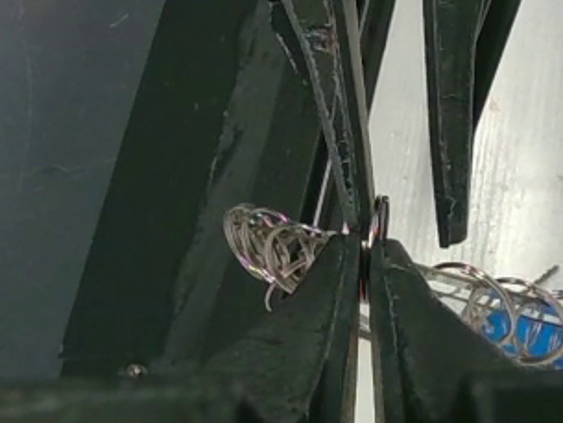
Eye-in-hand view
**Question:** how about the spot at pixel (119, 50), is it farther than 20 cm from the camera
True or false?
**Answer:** True

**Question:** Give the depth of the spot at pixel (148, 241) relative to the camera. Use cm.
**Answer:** 43.7 cm

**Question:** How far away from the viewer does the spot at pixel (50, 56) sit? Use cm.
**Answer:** 51.4 cm

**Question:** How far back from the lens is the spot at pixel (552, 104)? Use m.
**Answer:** 0.347 m

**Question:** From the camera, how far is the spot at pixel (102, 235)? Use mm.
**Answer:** 453 mm

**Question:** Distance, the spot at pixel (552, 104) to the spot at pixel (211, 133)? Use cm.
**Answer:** 19.7 cm

